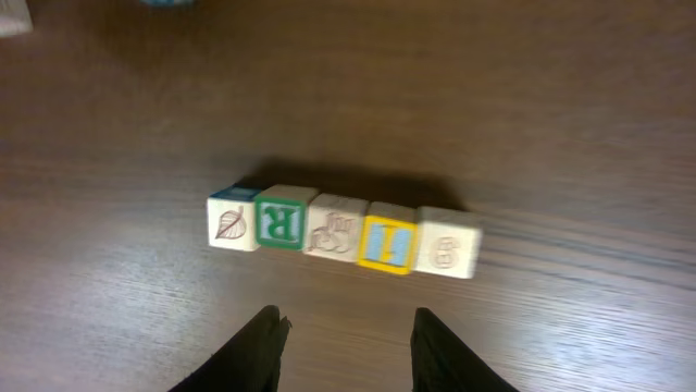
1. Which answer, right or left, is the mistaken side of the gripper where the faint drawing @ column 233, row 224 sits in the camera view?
Right.
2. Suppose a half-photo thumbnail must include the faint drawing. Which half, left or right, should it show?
Left.
